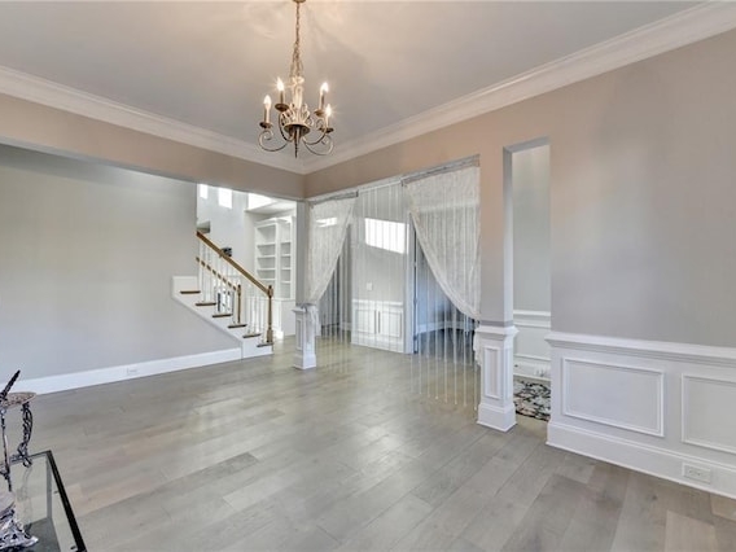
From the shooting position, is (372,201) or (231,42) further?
(372,201)

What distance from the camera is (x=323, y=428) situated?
124 inches

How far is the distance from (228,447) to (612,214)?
354cm

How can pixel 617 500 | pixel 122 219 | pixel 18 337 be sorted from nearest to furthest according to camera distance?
pixel 617 500 → pixel 18 337 → pixel 122 219

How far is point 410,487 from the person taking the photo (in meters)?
2.28

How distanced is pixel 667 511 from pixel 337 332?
4.55 m

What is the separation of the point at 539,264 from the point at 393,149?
265 centimetres

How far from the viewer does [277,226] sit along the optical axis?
854 cm

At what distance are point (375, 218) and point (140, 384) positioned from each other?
12.4 feet

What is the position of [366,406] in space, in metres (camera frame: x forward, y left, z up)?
(3.70, 0.03, -1.41)

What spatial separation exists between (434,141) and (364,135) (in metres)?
0.94

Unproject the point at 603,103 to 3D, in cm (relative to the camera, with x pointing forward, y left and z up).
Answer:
(269, -181, 133)

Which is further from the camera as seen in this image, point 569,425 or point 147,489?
point 569,425

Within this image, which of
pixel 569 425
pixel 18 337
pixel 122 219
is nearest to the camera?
pixel 569 425

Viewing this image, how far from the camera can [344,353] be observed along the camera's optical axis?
6028 millimetres

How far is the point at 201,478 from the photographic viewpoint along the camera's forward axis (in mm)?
2335

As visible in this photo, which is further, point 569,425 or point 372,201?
point 372,201

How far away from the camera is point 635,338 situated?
2564 millimetres

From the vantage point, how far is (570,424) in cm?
281

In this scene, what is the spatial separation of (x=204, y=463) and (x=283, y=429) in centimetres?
73

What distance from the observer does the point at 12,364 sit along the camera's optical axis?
382 centimetres

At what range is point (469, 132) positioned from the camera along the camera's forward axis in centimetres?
337

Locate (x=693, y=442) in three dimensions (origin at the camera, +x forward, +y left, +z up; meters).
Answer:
(2.35, -2.18, -1.11)
